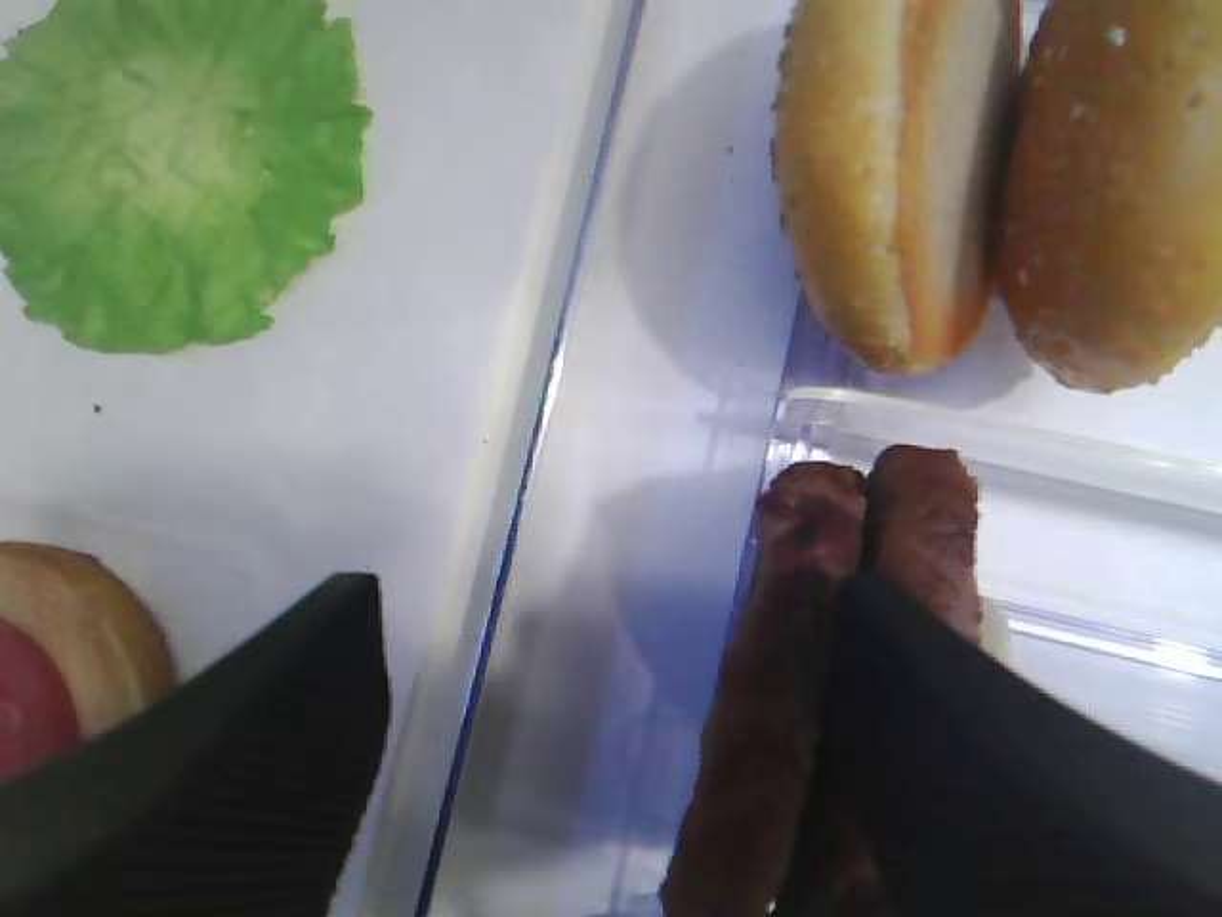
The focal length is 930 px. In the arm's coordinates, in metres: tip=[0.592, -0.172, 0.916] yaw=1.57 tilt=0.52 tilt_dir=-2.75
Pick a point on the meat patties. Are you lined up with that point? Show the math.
Meat patties: at (810, 671)
Going straight down, the gripper lands at: (702, 576)
Gap right in the picture ~ 0.026 m
Gap up in the picture ~ -0.007 m
Picture right, in the arm's axes = (cos(yaw), sin(yaw)) = (cos(1.57), sin(1.57)) = (0.001, 1.000)
Picture up, in the arm's axes = (-sin(yaw), cos(yaw)) = (-1.000, 0.001)
Move = gap right * picture right + gap up * picture up = 0.026 * (0.001, 1.000) + (-0.007) * (-1.000, 0.001) = (0.007, 0.026) m
Goal = tip + move = (0.592, -0.172) + (0.007, 0.026) = (0.599, -0.146) m
Length of the move = sqrt(0.007**2 + 0.026**2) = 0.027 m
Lined up (within 0.02 m)? 0.027 >= 0.02, so no
